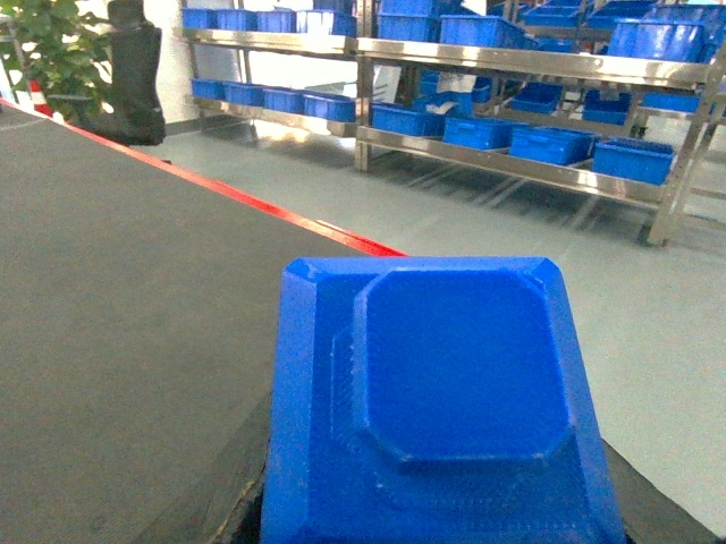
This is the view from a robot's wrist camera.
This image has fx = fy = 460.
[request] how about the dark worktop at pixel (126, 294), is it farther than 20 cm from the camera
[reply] yes
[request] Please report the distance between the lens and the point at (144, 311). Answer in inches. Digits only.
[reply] 19.0
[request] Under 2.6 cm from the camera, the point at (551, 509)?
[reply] no
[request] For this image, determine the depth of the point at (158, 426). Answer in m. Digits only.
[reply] 0.348
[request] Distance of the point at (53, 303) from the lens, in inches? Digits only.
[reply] 19.3
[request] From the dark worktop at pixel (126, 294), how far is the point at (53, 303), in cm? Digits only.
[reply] 7.1
